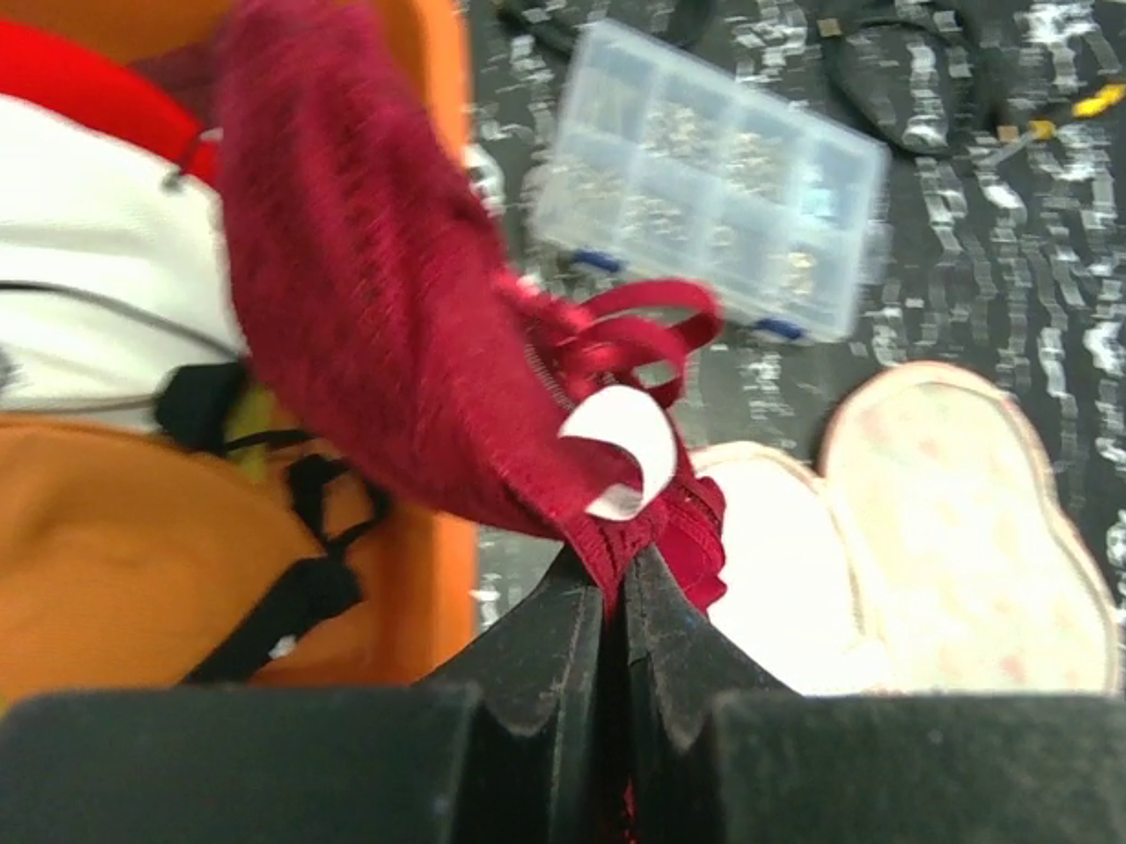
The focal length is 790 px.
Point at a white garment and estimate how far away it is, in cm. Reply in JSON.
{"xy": [17, 196], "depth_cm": 27.4}
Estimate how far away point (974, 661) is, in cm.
53.2
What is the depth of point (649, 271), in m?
0.451
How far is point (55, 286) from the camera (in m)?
0.291
